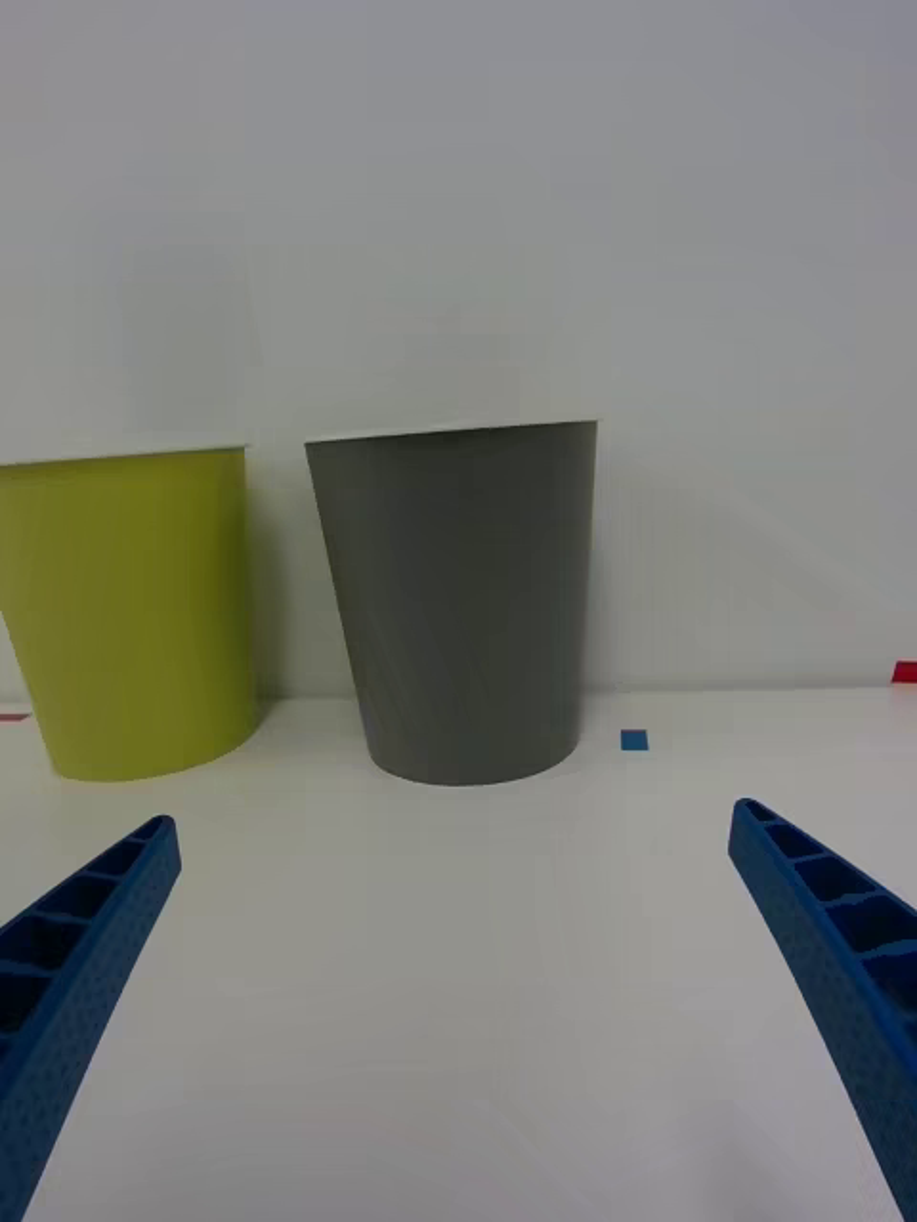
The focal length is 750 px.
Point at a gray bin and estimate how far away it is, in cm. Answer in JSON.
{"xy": [463, 596], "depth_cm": 45.2}
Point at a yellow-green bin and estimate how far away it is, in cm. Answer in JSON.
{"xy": [125, 617], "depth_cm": 50.2}
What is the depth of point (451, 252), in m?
0.577
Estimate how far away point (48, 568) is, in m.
0.482
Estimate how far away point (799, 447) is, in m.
0.585
